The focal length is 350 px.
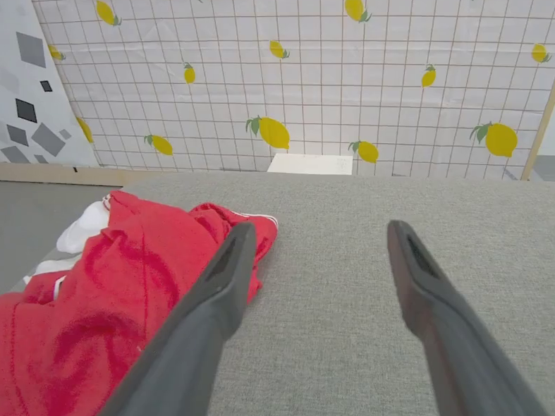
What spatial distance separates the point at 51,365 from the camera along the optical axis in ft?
0.649

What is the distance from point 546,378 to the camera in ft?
0.641

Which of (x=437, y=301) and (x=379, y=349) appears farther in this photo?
(x=379, y=349)

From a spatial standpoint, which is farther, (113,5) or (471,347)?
(113,5)

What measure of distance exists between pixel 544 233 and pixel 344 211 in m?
0.194

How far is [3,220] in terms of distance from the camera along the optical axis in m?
1.132

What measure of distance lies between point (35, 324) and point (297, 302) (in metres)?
0.169

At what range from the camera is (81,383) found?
198 mm

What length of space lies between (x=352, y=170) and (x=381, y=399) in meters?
0.828

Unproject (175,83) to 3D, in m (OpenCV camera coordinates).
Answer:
(-0.267, -0.330, 0.934)

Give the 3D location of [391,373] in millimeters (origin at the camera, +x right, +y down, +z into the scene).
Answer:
(72, 105, 213)

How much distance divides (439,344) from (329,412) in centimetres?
15.0

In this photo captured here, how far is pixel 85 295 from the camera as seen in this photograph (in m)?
0.200

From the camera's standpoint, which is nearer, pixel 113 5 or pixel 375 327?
pixel 375 327

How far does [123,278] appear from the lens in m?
0.207

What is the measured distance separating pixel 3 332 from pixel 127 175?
100.6cm

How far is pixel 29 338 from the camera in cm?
21.1

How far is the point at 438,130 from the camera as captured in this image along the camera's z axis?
0.856 m

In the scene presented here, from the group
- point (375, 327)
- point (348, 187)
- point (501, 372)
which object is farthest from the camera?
point (348, 187)

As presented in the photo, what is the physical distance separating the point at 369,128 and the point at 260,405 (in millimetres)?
801

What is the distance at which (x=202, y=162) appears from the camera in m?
1.068

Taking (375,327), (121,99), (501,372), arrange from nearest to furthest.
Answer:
(501,372), (375,327), (121,99)

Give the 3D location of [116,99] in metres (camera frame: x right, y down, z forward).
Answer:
(-0.451, -0.307, 1.000)
